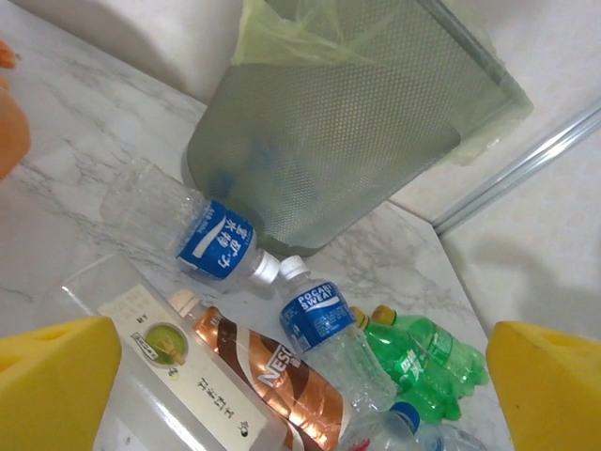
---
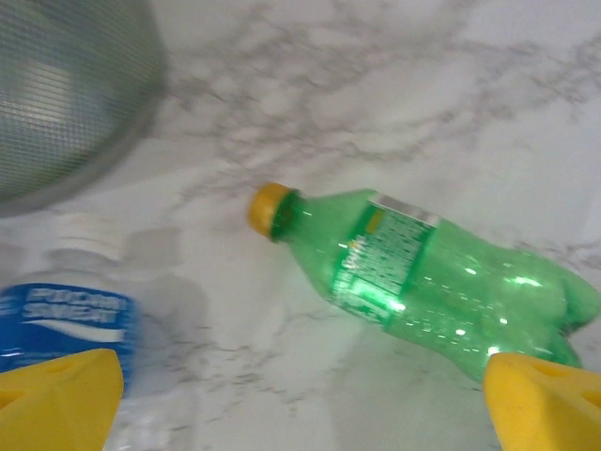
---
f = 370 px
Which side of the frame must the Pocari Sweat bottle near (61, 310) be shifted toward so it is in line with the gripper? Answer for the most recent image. right
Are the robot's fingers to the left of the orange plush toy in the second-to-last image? nope
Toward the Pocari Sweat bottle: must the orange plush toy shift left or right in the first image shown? right
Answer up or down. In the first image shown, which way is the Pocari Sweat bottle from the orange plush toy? down
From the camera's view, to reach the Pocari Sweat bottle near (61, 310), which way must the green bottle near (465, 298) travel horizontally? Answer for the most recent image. left
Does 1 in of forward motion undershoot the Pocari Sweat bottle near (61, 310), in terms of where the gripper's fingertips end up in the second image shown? yep
